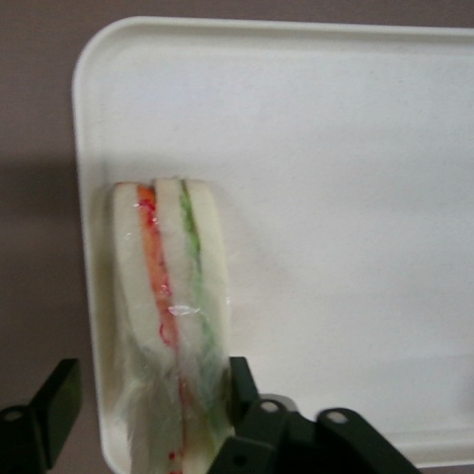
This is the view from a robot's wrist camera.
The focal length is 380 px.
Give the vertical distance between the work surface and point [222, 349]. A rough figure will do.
8 cm
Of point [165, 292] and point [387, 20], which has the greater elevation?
point [165, 292]
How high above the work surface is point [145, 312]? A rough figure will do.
7 cm
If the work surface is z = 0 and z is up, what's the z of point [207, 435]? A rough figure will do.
9 cm
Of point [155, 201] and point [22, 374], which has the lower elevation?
point [22, 374]
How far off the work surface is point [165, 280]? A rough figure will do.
7 cm
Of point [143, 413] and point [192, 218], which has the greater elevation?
point [143, 413]
